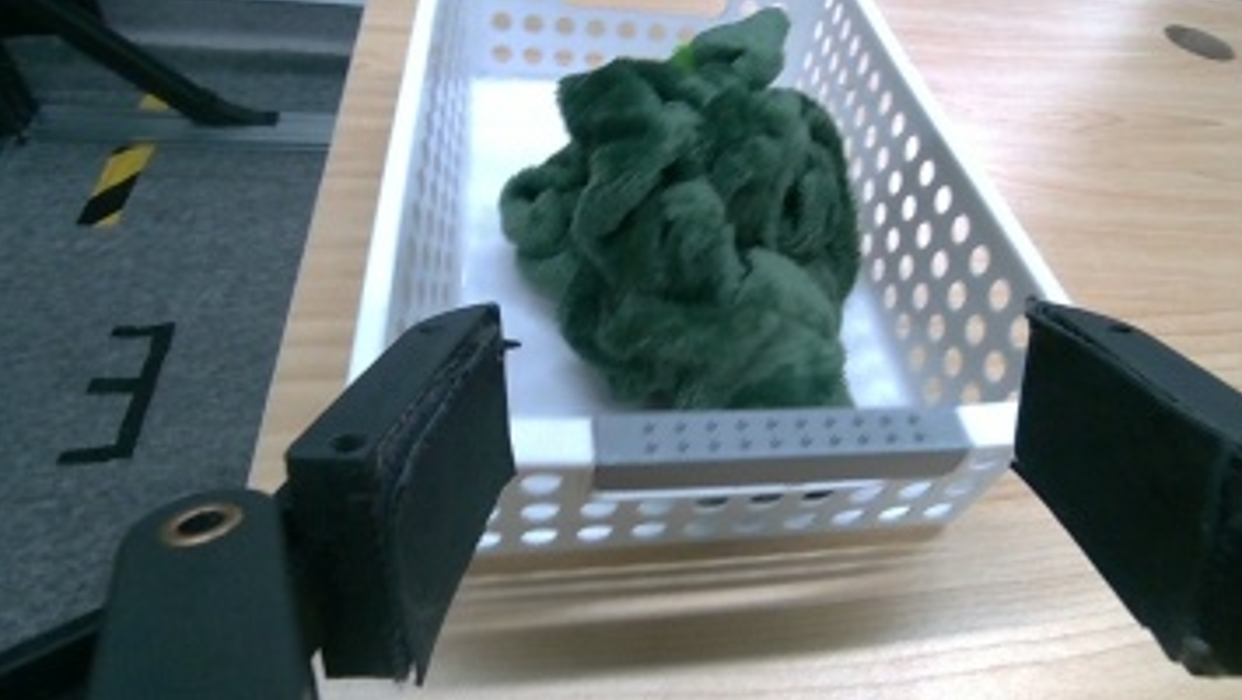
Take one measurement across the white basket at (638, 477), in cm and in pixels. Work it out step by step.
Actual span ≈ 17.4 cm
Edges: (380, 219), (1059, 287)
Span in the image = √((1059 − 380)² + (287 − 219)²) = 682 px
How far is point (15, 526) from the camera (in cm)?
77.0
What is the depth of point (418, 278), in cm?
20.3
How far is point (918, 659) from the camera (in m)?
0.206
